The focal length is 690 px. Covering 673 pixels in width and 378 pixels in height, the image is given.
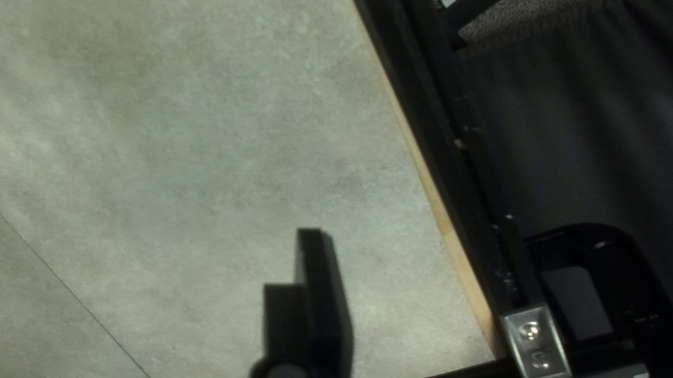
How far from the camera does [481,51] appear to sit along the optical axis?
110.6 centimetres

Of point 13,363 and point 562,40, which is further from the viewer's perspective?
point 562,40

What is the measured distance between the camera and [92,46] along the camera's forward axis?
230 mm

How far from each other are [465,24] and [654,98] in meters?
0.306

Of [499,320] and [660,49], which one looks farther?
[660,49]

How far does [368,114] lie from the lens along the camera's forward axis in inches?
9.82

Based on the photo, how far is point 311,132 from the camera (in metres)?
0.253

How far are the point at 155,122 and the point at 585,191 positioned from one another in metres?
0.621

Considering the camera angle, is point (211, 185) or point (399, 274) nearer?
point (211, 185)

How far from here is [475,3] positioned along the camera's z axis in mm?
1046

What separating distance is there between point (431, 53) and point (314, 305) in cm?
13.7

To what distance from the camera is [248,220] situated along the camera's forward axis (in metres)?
0.275

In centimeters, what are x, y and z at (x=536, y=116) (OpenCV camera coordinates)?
(24.3, -8.8, 91.6)

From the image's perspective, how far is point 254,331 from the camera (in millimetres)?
311

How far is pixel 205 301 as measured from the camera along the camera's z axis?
0.300m

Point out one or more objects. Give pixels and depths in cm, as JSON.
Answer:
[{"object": "black frame rail", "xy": [417, 85], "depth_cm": 24.4}]

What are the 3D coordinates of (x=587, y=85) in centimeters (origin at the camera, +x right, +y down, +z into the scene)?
(30.3, -12.5, 92.1)

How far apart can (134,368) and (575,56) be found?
810 mm
